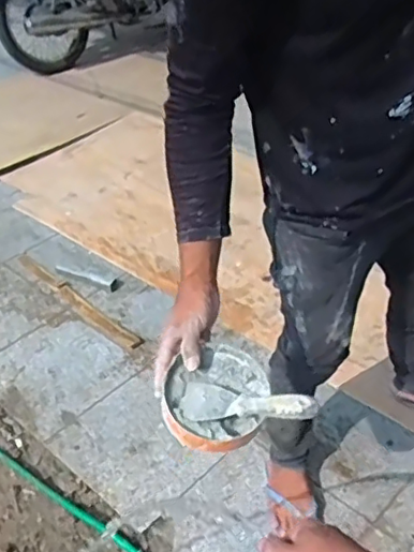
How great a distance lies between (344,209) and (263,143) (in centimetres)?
15.5

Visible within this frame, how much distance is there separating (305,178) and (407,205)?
0.618ft

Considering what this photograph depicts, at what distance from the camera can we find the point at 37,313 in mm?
2044

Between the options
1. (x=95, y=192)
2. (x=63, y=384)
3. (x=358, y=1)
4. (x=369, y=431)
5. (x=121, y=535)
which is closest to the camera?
(x=358, y=1)

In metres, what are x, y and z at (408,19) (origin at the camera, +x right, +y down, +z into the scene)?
(0.238, -0.303, 0.774)

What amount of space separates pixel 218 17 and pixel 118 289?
1.43m

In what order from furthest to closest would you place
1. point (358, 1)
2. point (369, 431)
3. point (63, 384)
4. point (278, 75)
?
1. point (63, 384)
2. point (369, 431)
3. point (278, 75)
4. point (358, 1)

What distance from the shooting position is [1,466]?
162.3 centimetres

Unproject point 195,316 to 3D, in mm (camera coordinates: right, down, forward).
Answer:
(-16, 58, 887)

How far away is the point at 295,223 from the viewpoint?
0.98 metres

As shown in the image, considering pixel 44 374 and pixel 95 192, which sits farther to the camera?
pixel 95 192

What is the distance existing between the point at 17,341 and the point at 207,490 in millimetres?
806

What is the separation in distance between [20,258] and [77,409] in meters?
0.75

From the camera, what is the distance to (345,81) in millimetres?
828

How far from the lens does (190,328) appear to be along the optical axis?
0.88 meters

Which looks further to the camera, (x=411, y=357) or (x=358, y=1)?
(x=411, y=357)

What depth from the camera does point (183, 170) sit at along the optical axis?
34.60 inches

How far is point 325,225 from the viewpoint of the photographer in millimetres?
951

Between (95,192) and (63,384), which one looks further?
(95,192)

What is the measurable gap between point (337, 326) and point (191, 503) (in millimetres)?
664

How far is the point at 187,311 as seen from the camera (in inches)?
35.21

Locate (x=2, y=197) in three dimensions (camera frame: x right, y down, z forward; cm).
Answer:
(-83.9, -31.9, 259.1)

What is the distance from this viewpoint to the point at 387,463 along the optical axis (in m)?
1.59
